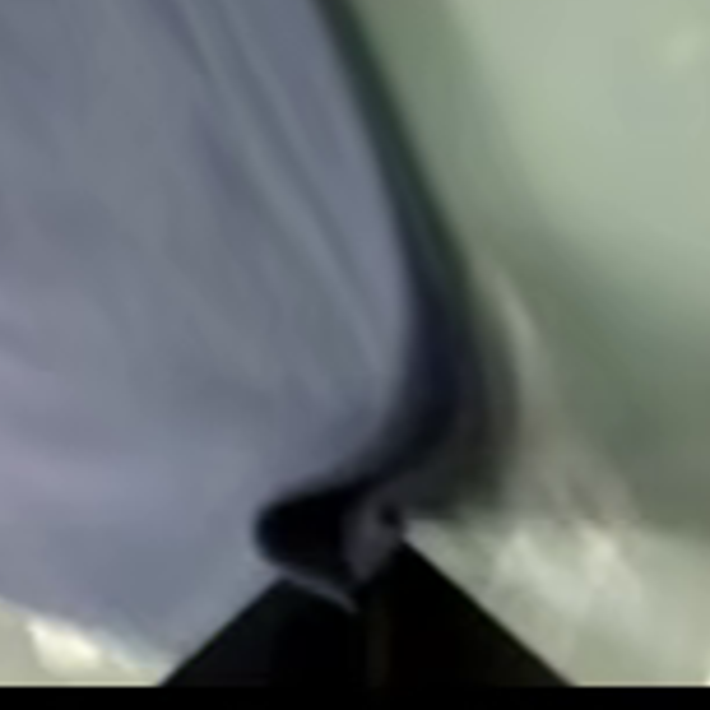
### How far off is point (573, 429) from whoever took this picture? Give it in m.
About 0.143 metres.

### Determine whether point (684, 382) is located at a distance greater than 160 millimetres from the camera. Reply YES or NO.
NO.

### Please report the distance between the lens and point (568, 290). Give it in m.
About 0.129 metres.

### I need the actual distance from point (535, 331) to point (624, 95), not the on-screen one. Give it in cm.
About 3.7 centimetres.

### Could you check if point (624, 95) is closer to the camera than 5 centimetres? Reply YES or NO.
NO.

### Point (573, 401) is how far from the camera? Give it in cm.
About 14.0 centimetres.

